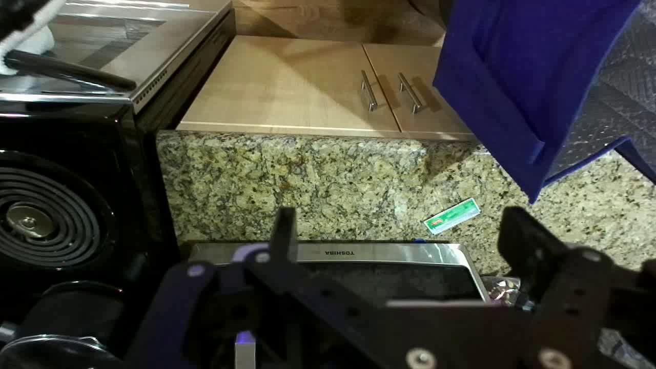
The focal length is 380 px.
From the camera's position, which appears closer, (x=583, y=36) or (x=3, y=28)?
(x=583, y=36)

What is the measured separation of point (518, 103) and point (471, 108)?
5.30 inches

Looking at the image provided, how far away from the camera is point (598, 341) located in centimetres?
7.7

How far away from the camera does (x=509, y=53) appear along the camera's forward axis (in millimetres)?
506

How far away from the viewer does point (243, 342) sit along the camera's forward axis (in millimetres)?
467

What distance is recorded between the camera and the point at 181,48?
2.385 ft

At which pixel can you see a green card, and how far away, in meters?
(452, 216), 0.679 meters

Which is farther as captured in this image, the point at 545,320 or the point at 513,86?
the point at 513,86

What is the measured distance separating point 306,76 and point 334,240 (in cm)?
43.8

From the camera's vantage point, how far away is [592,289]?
0.094 m

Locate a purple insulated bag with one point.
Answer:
(512, 82)

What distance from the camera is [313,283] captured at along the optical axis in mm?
95

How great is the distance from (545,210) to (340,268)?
0.391 metres

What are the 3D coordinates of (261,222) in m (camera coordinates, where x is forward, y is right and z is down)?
(0.666, -0.123, 0.065)

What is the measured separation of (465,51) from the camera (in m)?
0.621

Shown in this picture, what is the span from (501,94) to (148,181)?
0.528 metres

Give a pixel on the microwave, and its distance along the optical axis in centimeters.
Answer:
[380,279], 61.1 centimeters

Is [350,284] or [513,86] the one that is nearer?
[513,86]

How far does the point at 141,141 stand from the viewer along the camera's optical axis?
0.546 metres

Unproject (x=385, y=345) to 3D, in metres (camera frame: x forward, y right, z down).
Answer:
(0.072, 0.010, 0.031)
